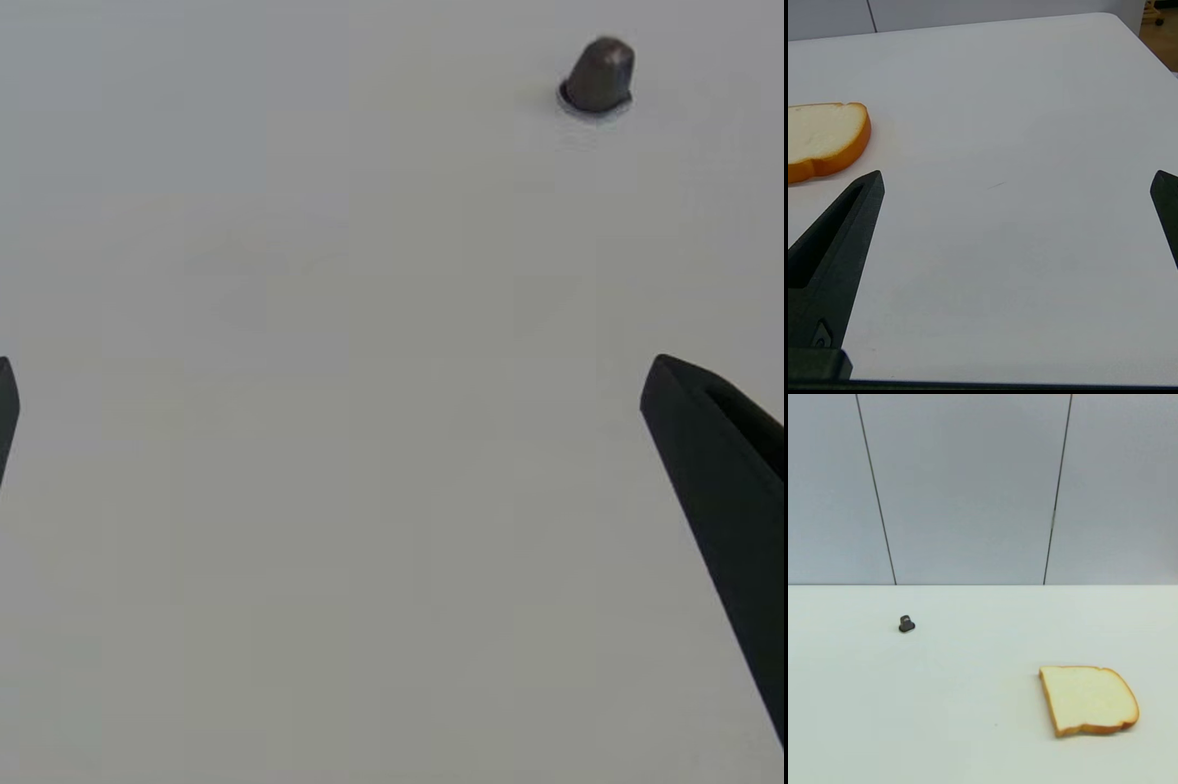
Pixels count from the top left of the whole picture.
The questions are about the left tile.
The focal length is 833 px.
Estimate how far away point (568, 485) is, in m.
0.297
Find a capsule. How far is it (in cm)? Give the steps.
Location: (599, 77)
Opposite edges: (570, 73), (632, 80)
Size in the image = √((632 − 570)² + (80 − 73)²) = 62 px
Actual size ≈ 2.9 cm
Depth = focal length × actual size / size in the image = 833 × 2.9 / 62 = 39.0 cm
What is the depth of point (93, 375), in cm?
33.5
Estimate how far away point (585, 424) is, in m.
0.311
